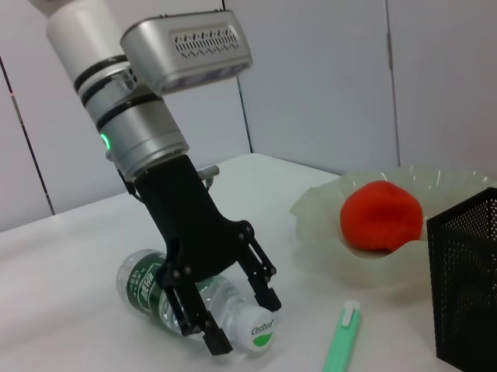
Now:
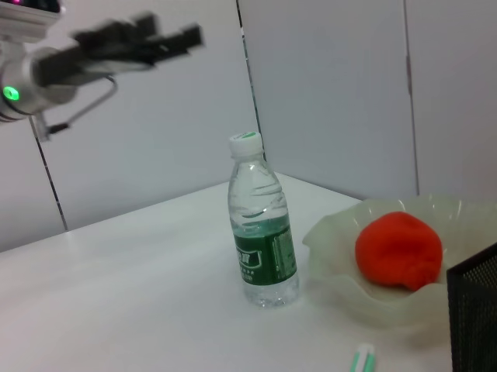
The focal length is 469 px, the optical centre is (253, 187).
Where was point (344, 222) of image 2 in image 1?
[329, 194]
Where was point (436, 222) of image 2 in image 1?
[417, 191]
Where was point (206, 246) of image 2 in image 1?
hidden
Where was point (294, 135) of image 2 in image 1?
[278, 116]
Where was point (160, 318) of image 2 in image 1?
hidden
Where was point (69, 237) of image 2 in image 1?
[56, 219]
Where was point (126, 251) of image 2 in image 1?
[114, 230]
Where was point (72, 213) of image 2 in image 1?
[58, 196]
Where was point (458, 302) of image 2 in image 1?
[438, 248]
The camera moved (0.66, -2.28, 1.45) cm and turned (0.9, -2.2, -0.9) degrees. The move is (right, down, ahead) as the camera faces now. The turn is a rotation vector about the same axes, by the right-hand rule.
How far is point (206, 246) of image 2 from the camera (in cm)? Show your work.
In image 1: hidden, so can't triangulate
Depth ≈ 65.7 cm
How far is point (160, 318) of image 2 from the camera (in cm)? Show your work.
In image 1: hidden, so can't triangulate
Depth ≈ 49.9 cm
